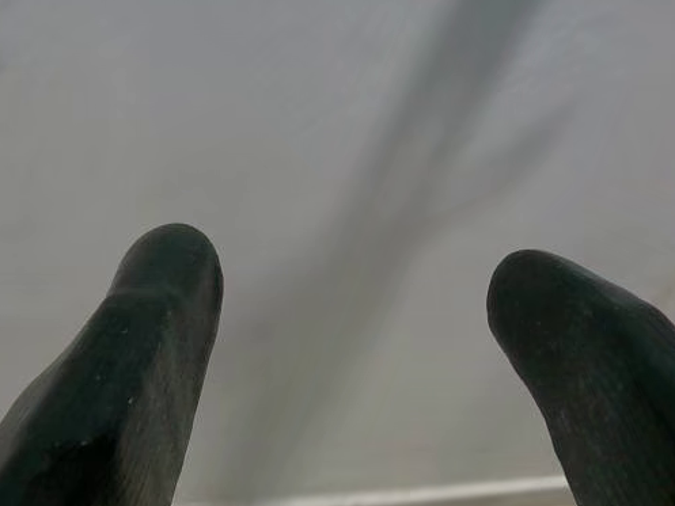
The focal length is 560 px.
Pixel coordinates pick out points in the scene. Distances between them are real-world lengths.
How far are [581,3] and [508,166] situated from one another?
0.327ft

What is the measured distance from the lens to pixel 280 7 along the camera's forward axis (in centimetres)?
25.1

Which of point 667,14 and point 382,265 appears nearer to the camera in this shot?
point 667,14

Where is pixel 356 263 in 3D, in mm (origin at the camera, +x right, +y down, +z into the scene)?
(13, 8, 388)

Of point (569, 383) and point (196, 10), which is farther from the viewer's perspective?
point (196, 10)

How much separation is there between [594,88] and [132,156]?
0.257 metres

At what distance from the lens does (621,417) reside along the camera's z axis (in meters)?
0.067

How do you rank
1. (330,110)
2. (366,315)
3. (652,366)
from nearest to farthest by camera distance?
(652,366)
(330,110)
(366,315)

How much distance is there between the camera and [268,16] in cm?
25.3

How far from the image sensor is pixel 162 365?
2.62 inches

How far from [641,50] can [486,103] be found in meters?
0.083

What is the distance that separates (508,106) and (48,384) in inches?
11.61

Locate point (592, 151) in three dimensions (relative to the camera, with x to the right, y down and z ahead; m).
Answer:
(0.156, -0.062, 0.339)

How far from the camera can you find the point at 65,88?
0.267 meters

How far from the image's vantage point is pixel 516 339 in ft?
0.319

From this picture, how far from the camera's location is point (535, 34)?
0.278m

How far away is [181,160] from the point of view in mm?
306

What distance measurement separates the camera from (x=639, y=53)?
0.962 feet

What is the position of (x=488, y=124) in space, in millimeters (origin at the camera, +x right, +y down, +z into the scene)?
(86, -73, 316)

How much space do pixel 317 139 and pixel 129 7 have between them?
114mm

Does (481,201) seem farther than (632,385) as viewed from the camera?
Yes

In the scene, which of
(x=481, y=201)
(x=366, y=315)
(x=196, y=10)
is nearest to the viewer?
(x=196, y=10)

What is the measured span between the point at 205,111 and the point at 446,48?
12.7cm
